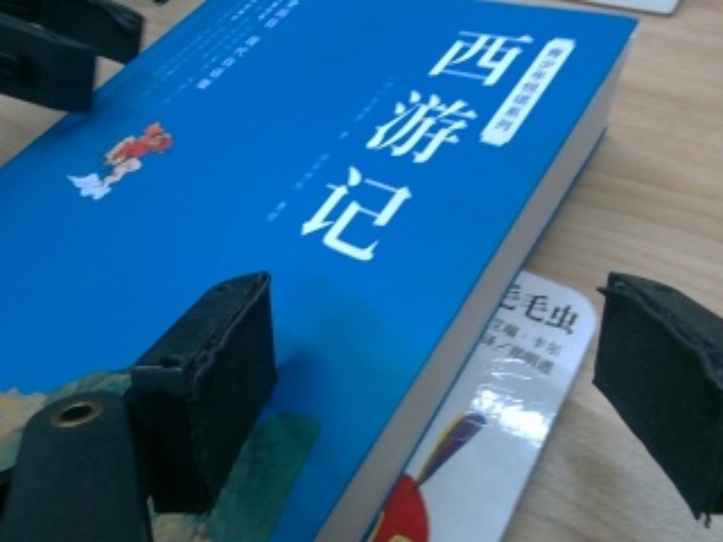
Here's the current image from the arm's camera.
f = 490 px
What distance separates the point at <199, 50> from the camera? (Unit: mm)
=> 188
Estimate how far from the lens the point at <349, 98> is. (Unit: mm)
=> 149
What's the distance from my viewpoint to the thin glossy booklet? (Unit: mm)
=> 119
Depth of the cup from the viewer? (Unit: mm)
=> not in this picture
